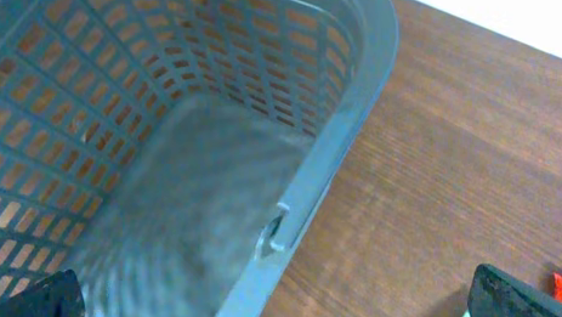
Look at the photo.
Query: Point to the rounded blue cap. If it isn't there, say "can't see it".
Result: can't see it
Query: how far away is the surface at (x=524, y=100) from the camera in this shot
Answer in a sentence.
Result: The distance from the camera to the surface at (x=524, y=100) is 48.4 cm.
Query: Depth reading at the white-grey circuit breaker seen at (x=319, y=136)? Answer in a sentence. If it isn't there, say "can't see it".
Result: can't see it
